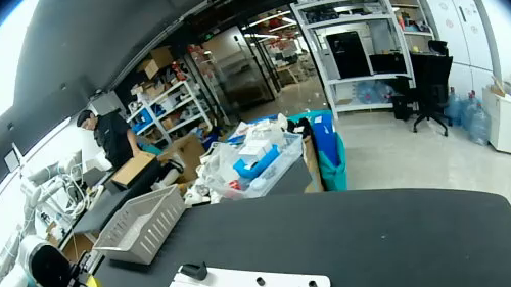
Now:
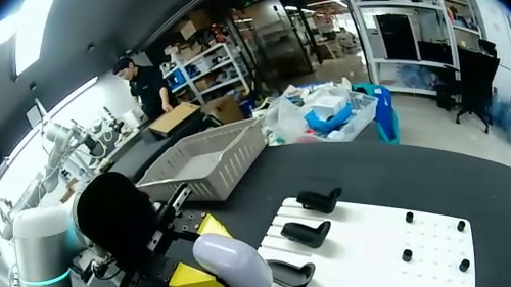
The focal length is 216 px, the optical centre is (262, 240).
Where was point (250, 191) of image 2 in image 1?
[165, 256]
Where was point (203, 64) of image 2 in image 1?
[167, 103]
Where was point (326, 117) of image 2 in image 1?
[251, 164]
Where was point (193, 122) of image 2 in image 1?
[150, 171]
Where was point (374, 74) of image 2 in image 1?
[329, 96]
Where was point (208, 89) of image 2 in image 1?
[174, 127]
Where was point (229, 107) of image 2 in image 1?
[192, 146]
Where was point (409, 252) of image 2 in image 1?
out of view
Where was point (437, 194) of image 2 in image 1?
[304, 250]
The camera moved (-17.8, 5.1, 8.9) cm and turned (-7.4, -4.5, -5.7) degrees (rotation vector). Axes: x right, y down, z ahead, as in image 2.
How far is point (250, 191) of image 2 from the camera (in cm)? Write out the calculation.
In image 1: (165, 256)
Lens distortion: too large to triangulate
Estimated depth ≈ 42.7 cm
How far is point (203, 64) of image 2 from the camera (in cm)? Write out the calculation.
In image 1: (167, 103)
Lens distortion: too large to triangulate
Estimated depth ≈ 262.2 cm
